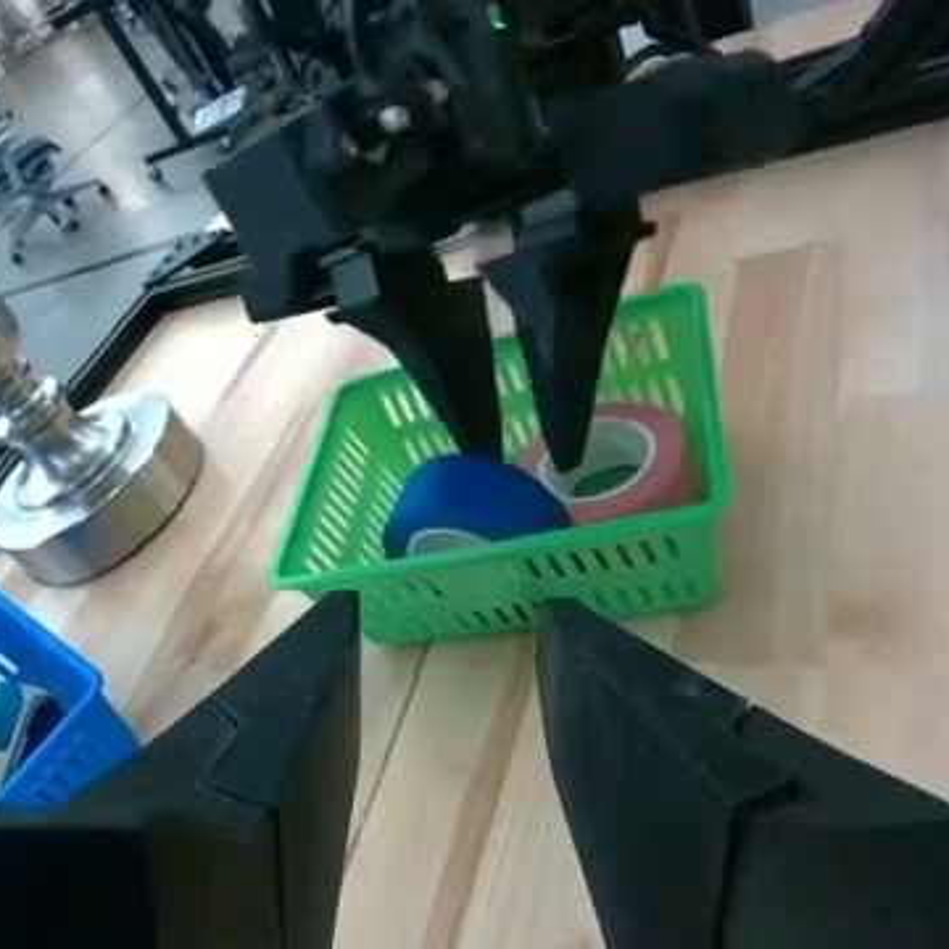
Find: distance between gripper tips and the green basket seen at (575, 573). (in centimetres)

16.6

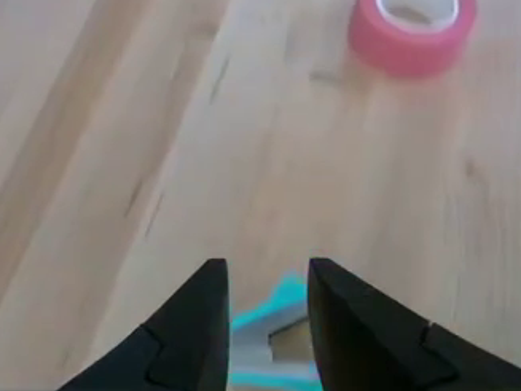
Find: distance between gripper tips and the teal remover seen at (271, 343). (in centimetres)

10.8

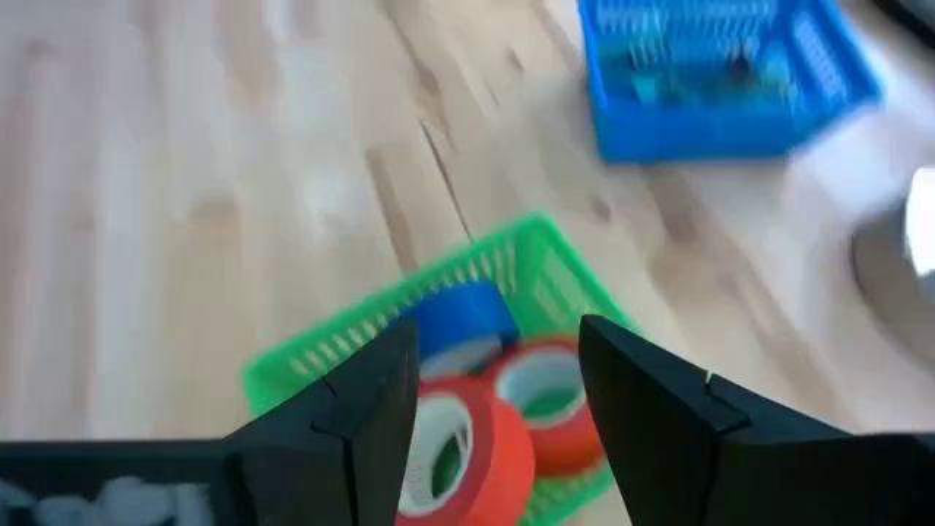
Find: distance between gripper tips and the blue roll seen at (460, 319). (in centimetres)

9.3

